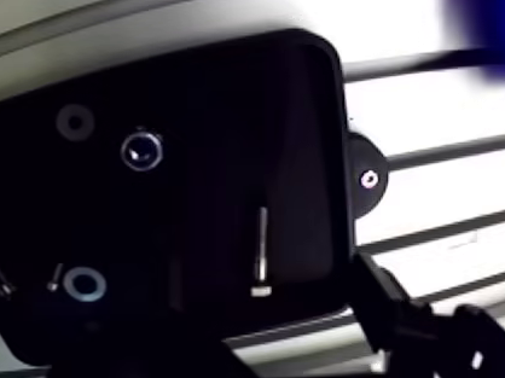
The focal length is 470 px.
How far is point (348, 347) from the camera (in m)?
0.282
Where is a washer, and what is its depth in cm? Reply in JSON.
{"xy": [85, 283], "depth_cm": 24.2}
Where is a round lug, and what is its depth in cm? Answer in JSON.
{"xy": [365, 178], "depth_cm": 21.1}
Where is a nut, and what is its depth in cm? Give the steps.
Position in the image: (144, 150)
Edges: (120, 153), (162, 149)
Apparent size = sqrt((162 - 120)**2 + (153 - 149)**2) = 42 px
Real size ~ 1.8 cm
Distance from the camera = focal length * real size / apparent size = 470 * 1.8 / 42 = 20.1 cm
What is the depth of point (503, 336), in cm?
11.1
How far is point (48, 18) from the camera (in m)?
0.184
